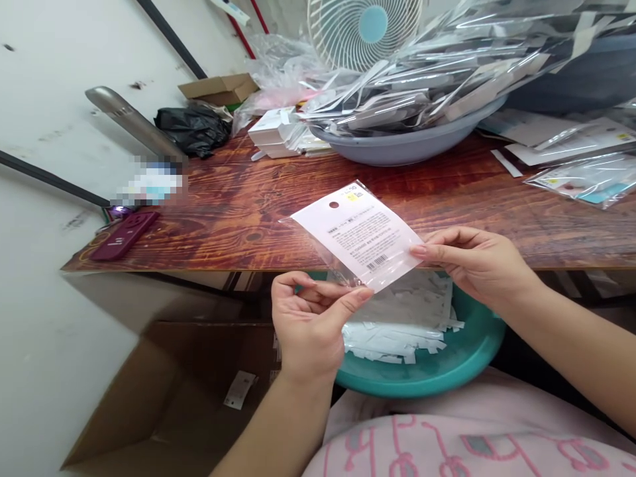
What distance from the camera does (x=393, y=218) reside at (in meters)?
0.206

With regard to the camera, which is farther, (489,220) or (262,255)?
(262,255)

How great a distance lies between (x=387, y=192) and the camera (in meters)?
0.365

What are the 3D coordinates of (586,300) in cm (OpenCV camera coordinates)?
(83.5, 25.7, 55.0)

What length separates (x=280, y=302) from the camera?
205 millimetres

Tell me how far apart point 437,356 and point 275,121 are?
696 mm

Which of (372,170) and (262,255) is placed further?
(372,170)

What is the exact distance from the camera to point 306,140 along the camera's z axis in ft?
1.789

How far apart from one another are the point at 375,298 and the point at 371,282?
0.677ft

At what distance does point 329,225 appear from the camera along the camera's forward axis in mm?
199

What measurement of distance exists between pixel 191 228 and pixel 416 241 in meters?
0.464

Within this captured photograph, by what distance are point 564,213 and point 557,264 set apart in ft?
0.337

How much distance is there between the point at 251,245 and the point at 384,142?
30.9 cm

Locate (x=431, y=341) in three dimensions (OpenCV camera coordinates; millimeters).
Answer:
(179, 214, 307)

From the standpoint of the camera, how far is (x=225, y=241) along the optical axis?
0.414 metres

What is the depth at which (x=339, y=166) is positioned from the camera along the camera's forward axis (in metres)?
0.462

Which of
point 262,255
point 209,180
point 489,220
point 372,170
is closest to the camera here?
point 489,220

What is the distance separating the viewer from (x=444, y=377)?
0.201 m

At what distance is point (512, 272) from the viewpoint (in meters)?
0.158

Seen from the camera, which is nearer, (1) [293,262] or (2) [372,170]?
(1) [293,262]

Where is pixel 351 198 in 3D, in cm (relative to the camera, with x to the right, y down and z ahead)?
(3.5, -5.5, 21.1)

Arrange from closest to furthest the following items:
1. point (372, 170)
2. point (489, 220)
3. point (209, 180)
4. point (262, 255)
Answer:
point (489, 220)
point (262, 255)
point (372, 170)
point (209, 180)

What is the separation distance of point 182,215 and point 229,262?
0.837 ft
